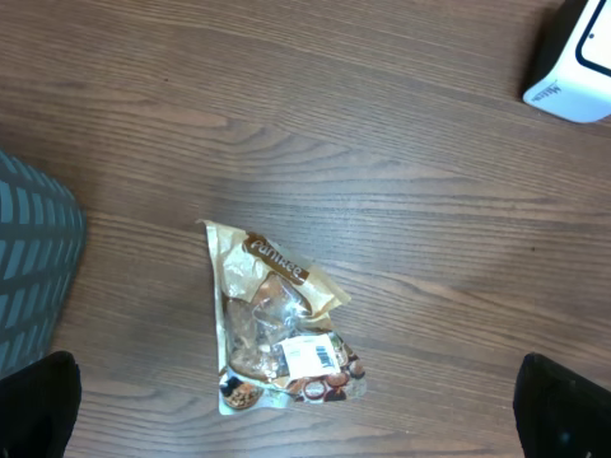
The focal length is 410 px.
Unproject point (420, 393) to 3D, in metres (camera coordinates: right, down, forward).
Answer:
(0.123, 0.177, 0.444)

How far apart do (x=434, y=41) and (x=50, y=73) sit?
0.40 m

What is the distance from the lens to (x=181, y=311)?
414 millimetres

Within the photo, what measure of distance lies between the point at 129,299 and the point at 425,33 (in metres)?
0.42

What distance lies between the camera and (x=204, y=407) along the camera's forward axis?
1.361 feet

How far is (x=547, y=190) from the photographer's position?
46.8 cm

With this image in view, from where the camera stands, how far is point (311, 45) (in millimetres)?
437

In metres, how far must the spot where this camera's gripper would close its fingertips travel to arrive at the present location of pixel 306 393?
0.36

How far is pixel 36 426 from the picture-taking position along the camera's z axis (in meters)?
0.08

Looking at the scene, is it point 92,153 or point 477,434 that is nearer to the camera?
point 92,153

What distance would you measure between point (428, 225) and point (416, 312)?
9.4 centimetres

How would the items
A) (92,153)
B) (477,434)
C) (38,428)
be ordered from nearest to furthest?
(38,428) → (92,153) → (477,434)

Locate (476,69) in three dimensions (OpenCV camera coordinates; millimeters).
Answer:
(189, -176, 460)

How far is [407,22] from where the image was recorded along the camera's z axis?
45.1 centimetres

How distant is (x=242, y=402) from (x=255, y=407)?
0.048 ft

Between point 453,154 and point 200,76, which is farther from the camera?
point 453,154

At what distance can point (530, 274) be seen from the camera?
0.46 metres

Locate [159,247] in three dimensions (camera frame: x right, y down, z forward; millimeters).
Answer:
(-147, 19, 412)

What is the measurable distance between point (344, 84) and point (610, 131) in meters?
0.31

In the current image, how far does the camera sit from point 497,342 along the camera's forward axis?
457mm

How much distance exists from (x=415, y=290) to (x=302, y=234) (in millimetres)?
136

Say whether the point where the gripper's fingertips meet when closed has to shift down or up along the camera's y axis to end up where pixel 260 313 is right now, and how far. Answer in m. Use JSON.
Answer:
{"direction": "down", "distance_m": 0.053}

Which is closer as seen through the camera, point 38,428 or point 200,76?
point 38,428

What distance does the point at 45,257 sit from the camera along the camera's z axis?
29.8 cm

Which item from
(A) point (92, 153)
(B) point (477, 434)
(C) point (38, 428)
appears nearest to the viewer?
(C) point (38, 428)

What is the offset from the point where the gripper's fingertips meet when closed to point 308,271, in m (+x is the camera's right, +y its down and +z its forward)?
(0.007, 0.010, 0.336)

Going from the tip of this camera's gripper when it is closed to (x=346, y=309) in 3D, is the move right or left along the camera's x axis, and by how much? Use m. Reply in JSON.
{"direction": "right", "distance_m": 0.047}
